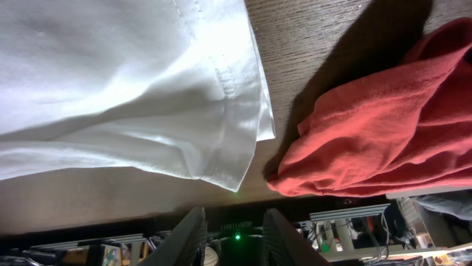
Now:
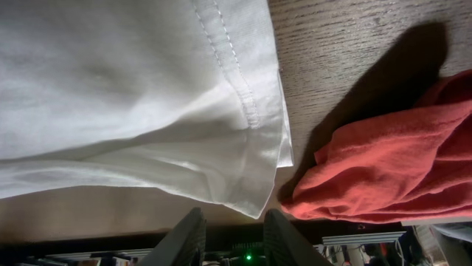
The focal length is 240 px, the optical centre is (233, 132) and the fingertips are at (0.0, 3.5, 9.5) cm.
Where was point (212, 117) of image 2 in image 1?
[184, 86]
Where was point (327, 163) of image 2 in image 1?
[309, 134]
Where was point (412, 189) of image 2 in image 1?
[395, 157]
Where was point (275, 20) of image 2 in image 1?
out of view
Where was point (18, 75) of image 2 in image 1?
out of view
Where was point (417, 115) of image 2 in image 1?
[401, 73]
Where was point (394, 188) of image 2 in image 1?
[377, 157]
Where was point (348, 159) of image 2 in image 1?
[331, 128]
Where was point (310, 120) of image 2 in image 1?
[291, 88]
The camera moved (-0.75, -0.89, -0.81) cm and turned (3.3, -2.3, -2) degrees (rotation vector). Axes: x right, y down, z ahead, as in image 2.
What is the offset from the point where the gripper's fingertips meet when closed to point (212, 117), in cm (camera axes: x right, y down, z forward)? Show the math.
Match in image 1: (184, 86)
Lens distortion: small
Corrected for the turn = (184, 86) rotated by (-3.3, 2.3, 2) degrees = (196, 99)
Disparity in y = 99 − 117 = -18 px
Pixels from centre = 99 − 132 = -33 px
Depth = (focal length × move down − pixels from centre × move ahead) / disparity = (240 × (-0.89) − (-33) × (-0.81)) / (-18) = (-213.6 − 26.73) / (-18) = -240.33 / (-18) = 13.4 cm
Right of the camera = (x − centre x) × depth / focal length = (212 − 233) × 13.4 / 240 = -1.2 cm
Down from the camera = (y − centre y) × depth / focal length = (117 − 132) × 13.4 / 240 = -0.8 cm
From the fingertips = (right, down, depth) − fingertips = (-1.2, -0.8, 13.4) − (0.0, 3.5, 9.5) = (-1.2, -4.3, 3.9) cm
Between the fingers? no
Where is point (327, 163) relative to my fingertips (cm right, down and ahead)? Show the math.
Match in image 1: (309, 134)
Lens distortion: small
Corrected for the turn = (309, 134) rotated by (-3.3, 2.3, 2) degrees = (320, 151)
Disparity in y = 151 − 163 = -12 px
Pixels from centre = 151 − 132 = 19 px
Depth = (focal length × move down − pixels from centre × move ahead) / disparity = (240 × (-0.89) − 19 × (-0.81)) / (-12) = (-213.6 − (-15.39)) / (-12) = -198.21 / (-12) = 16.5 cm
Right of the camera = (x − centre x) × depth / focal length = (327 − 233) × 16.5 / 240 = 6.5 cm
Down from the camera = (y − centre y) × depth / focal length = (163 − 132) × 16.5 / 240 = 2.1 cm
From the fingertips = (right, down, depth) − fingertips = (6.5, 2.1, 16.5) − (0.0, 3.5, 9.5) = (6.5, -1.4, 7.0) cm
Between the fingers? no
